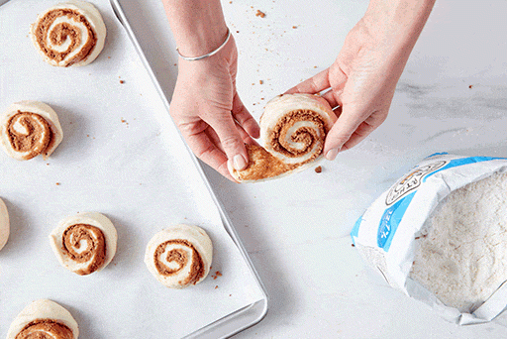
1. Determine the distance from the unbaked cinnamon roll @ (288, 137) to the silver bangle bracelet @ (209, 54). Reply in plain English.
Straight-line distance, the unbaked cinnamon roll @ (288, 137) to the silver bangle bracelet @ (209, 54): 12.7 cm.
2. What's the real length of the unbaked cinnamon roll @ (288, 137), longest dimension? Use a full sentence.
In real life, the unbaked cinnamon roll @ (288, 137) is about 13.5 cm long.
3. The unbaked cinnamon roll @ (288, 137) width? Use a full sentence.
The breadth of the unbaked cinnamon roll @ (288, 137) is about 8.1 cm.
